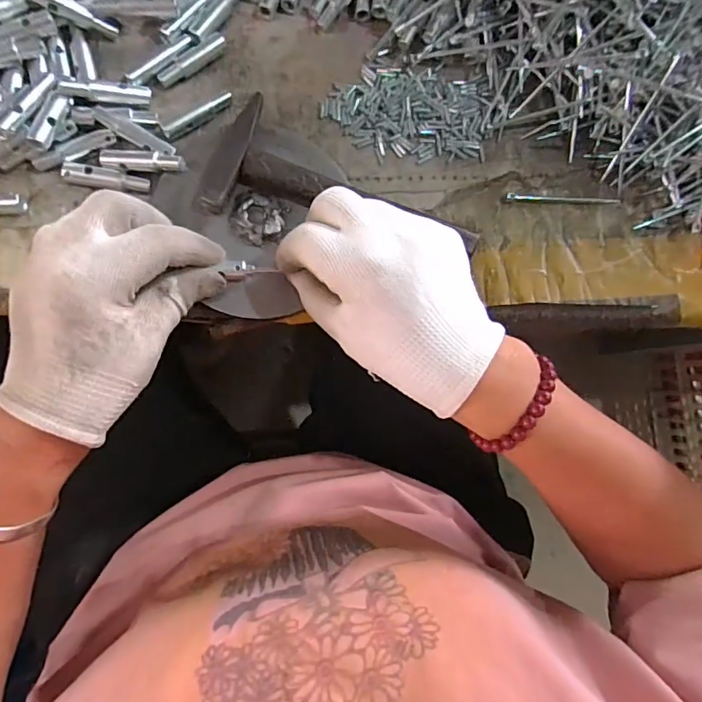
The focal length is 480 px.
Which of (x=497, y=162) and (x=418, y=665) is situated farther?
(x=497, y=162)

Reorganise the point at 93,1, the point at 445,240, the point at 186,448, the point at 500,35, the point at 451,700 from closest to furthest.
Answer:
the point at 451,700 < the point at 445,240 < the point at 93,1 < the point at 500,35 < the point at 186,448

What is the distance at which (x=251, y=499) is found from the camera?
1.201 feet

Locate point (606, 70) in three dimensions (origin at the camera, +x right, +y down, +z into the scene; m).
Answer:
(0.177, -0.194, 0.336)

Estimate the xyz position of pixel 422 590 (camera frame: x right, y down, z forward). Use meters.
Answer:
(0.037, 0.125, 0.254)

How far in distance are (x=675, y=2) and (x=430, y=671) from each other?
1.371 ft

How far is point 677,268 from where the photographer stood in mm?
365

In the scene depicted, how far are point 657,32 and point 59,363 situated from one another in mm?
416

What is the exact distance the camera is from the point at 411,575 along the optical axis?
264 mm

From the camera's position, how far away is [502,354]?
0.847 ft

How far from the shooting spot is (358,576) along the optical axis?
0.264 meters

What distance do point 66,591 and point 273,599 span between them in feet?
0.720

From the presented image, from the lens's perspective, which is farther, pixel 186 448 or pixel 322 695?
pixel 186 448

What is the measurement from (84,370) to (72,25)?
225mm

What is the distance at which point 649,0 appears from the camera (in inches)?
12.39

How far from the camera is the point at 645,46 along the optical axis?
326 millimetres

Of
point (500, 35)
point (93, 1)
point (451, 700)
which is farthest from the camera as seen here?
point (500, 35)

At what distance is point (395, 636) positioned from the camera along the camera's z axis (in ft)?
0.756

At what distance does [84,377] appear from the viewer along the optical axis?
0.241 meters

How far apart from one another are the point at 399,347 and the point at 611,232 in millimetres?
223

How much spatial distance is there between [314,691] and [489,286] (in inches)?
10.14

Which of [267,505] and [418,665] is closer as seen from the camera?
[418,665]

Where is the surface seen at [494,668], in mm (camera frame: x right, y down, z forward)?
(64, 141, 216)
